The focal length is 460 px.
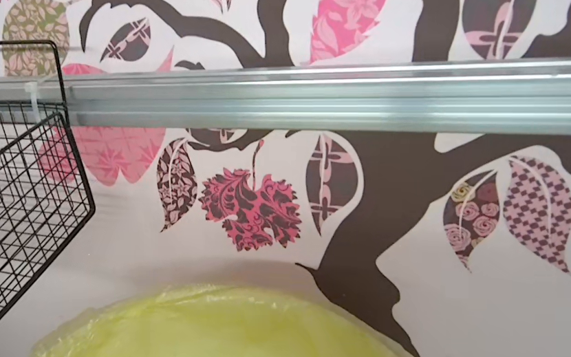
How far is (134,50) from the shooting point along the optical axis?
0.327 meters

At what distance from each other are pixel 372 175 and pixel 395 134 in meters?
0.034

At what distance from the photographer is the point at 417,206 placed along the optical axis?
0.351m

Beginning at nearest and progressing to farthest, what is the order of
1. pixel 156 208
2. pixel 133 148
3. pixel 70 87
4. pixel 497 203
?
pixel 70 87, pixel 497 203, pixel 133 148, pixel 156 208

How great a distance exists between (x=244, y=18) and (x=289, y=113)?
6.8cm

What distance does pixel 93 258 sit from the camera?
1.502 feet

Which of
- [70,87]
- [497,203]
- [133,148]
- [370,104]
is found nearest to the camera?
[370,104]

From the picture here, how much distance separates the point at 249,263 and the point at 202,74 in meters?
0.174

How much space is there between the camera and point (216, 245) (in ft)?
1.355

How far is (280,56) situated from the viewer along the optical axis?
0.308m

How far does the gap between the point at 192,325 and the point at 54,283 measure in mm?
251

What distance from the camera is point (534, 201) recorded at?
332 mm

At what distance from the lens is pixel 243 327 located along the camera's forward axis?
328 mm

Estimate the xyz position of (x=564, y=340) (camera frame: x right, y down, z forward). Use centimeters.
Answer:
(19.3, 10.6, 38.1)

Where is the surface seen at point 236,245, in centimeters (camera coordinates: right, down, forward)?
(-4.6, 5.4, 40.7)

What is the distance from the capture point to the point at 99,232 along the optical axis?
0.436 meters

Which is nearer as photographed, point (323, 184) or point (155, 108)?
point (155, 108)

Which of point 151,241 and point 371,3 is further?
point 151,241

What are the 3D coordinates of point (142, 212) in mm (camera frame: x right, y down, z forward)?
(-133, 29, 412)

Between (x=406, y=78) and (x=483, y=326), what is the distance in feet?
0.689

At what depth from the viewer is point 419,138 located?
32.3 centimetres

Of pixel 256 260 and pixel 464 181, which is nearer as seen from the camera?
pixel 464 181

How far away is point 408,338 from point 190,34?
0.957 ft
